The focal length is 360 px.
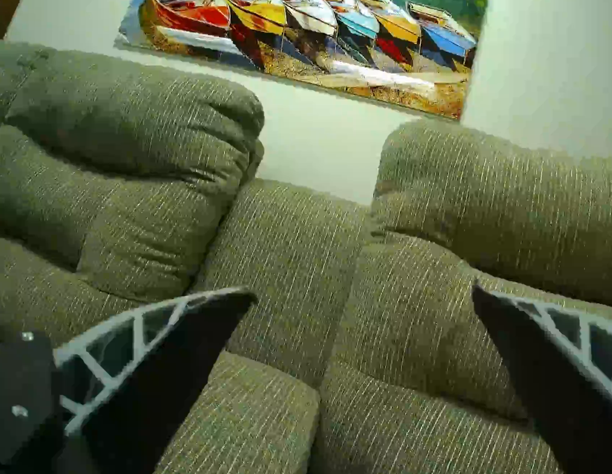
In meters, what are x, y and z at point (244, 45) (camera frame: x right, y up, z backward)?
(-0.207, 0.604, -1.072)

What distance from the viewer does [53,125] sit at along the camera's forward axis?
2.342ft

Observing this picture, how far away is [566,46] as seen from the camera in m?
0.859

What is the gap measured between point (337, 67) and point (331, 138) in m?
0.224

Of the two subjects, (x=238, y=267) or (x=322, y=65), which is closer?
(x=238, y=267)

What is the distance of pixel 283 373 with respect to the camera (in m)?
0.556

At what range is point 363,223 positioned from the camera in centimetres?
74.2

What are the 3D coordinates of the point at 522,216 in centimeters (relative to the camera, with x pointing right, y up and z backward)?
(32.6, 2.6, -48.8)

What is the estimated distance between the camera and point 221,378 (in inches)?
18.54

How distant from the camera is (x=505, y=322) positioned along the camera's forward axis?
90mm

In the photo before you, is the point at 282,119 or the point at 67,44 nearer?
the point at 282,119

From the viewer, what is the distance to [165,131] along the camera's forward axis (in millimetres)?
660

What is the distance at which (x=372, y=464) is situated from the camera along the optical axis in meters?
0.471

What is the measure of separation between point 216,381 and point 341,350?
20.9 cm

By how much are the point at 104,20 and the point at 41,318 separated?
113.6cm

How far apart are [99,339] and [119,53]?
141.1cm

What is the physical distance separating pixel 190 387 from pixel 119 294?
58.7cm

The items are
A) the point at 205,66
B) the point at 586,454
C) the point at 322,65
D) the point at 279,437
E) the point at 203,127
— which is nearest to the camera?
the point at 586,454

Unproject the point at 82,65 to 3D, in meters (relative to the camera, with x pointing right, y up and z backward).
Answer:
(-0.505, 0.370, -0.735)

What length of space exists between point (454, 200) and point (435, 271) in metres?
0.121

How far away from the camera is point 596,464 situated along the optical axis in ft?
0.177

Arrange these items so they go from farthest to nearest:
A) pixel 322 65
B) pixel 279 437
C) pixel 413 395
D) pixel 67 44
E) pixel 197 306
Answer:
pixel 67 44
pixel 322 65
pixel 413 395
pixel 279 437
pixel 197 306

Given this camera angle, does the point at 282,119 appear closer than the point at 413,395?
No
